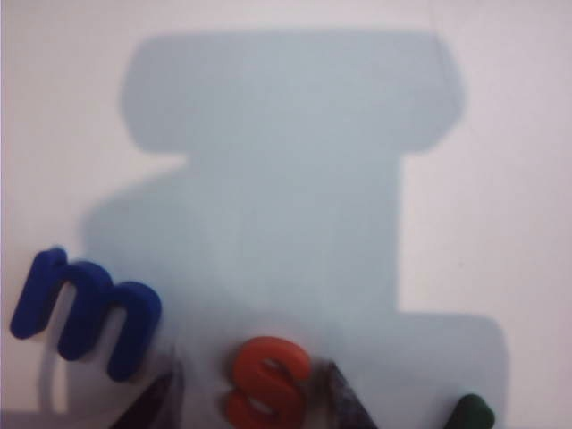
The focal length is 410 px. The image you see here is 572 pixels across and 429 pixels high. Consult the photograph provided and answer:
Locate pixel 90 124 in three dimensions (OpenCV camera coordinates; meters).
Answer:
(-0.049, -0.022, 0.100)

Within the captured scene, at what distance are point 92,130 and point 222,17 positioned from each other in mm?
42

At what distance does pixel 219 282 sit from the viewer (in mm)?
101

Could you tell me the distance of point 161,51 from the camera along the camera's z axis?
98mm

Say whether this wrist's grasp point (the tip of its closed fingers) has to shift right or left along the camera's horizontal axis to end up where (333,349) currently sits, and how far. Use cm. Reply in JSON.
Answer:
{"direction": "right", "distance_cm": 1.9}

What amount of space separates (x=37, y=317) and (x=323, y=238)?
73 millimetres

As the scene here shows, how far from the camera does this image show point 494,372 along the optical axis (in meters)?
0.099

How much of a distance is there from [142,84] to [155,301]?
53mm

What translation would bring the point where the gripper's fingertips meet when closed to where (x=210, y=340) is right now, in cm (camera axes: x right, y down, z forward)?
(-1.1, -0.5, 0.6)

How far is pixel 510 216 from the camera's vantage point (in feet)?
0.317

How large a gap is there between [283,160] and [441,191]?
0.126 feet

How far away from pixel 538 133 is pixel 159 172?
0.296ft

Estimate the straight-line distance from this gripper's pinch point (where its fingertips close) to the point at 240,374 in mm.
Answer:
4

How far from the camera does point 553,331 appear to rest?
98 mm

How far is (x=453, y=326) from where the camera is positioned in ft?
0.325

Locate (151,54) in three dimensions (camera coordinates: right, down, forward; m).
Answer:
(-0.033, -0.038, 0.098)

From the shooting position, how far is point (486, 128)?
0.096 m

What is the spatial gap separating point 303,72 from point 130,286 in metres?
0.066

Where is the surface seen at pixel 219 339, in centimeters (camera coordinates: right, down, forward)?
(-1.8, 3.2, 10.2)

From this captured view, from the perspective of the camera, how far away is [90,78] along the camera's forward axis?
9.9 cm

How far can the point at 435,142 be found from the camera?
0.316 ft
